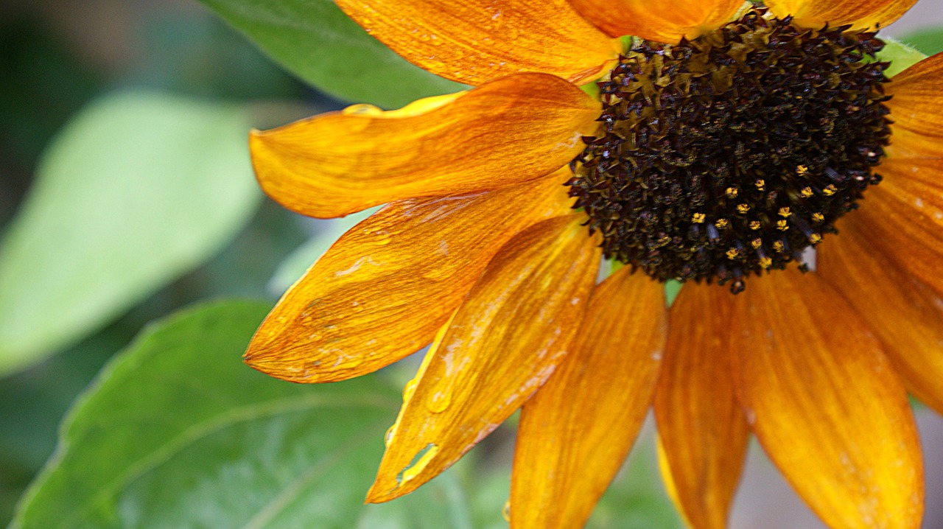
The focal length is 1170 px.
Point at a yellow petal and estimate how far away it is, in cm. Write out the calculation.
Location: (425, 147)
Edges: (258, 175), (598, 116)
Span in pixels = √((598 − 258)² + (175 − 116)²) = 345 px
True span ≈ 4.2 cm
Depth = focal length × true span / span in pixels = 1170 × 4.2 / 345 = 14.2 cm
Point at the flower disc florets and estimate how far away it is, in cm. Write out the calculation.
Location: (731, 147)
Edges: (588, 223), (885, 68)
Span in pixels = √((885 − 588)² + (223 − 68)²) = 335 px
True span ≈ 4.7 cm
Depth = focal length × true span / span in pixels = 1170 × 4.7 / 335 = 16.4 cm
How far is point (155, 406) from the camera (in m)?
0.21
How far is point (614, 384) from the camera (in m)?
0.18
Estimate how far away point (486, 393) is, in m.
0.16
